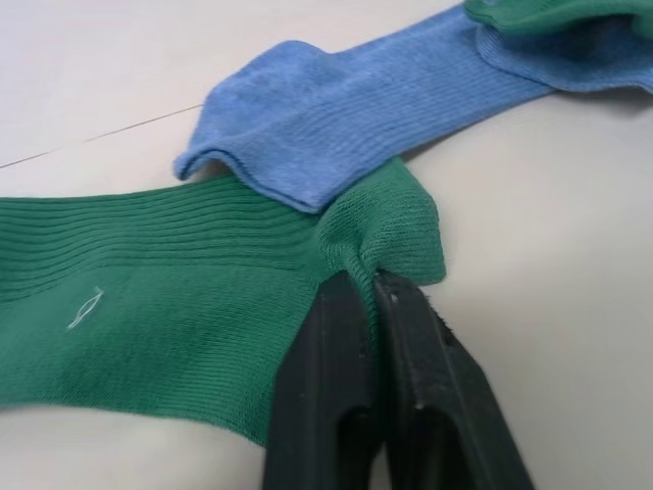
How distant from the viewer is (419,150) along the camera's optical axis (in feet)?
0.454

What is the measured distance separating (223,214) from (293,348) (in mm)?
64

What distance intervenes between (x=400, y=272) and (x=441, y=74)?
9.5 cm

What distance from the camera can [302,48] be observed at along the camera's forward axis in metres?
0.173

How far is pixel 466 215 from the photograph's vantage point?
0.116m

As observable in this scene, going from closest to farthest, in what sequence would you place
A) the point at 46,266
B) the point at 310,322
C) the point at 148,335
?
the point at 310,322 < the point at 148,335 < the point at 46,266

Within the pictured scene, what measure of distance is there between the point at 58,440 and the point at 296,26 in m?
0.212

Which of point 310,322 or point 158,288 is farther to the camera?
point 158,288

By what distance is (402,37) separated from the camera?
17.8 cm

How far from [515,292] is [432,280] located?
0.021 m

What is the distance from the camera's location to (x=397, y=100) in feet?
0.480

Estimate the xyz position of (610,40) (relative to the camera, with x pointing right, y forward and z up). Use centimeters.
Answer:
(9.7, 13.6, 6.9)

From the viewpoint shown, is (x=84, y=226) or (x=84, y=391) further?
(x=84, y=226)

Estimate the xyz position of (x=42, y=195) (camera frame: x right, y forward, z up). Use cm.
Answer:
(-10.9, 15.3, 1.9)

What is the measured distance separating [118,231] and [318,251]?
0.066m

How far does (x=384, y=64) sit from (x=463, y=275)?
0.100 meters

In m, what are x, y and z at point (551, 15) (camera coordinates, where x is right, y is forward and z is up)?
(0.074, 0.132, 0.075)

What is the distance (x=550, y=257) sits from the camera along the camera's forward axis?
10.5 centimetres

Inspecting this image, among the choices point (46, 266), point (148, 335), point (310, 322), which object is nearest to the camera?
point (310, 322)

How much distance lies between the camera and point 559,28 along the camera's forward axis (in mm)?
137

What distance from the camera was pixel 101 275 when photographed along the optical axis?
0.369 ft

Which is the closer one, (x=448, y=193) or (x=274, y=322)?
(x=274, y=322)

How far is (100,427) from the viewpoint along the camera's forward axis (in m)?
0.088
